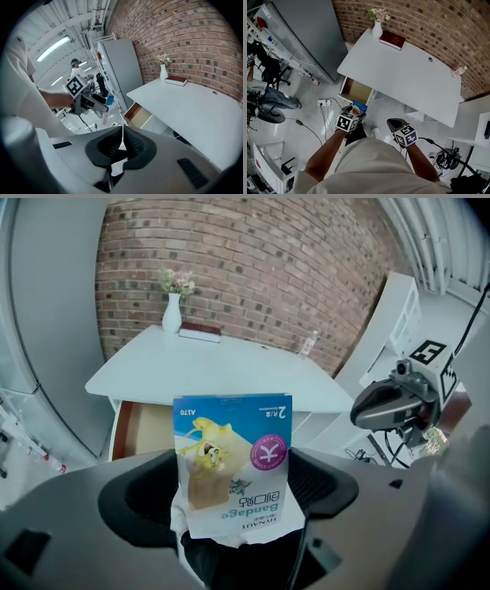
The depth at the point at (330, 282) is 724mm.
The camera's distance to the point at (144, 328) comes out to 657mm.
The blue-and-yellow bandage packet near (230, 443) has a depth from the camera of 89mm.
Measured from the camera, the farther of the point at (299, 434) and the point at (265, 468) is the point at (299, 434).
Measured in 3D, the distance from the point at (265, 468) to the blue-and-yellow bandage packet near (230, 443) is 36mm.
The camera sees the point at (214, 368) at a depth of 499mm.
